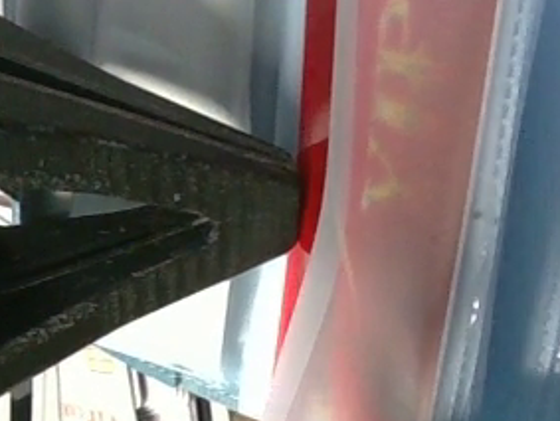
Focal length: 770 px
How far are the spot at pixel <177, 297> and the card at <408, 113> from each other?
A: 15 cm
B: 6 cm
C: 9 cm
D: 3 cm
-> B
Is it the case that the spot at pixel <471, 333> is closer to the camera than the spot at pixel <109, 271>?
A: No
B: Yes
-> B
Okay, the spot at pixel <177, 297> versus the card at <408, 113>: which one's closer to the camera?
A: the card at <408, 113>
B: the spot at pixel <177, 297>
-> A
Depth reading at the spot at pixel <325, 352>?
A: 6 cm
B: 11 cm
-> B
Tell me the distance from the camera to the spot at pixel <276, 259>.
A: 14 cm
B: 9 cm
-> A
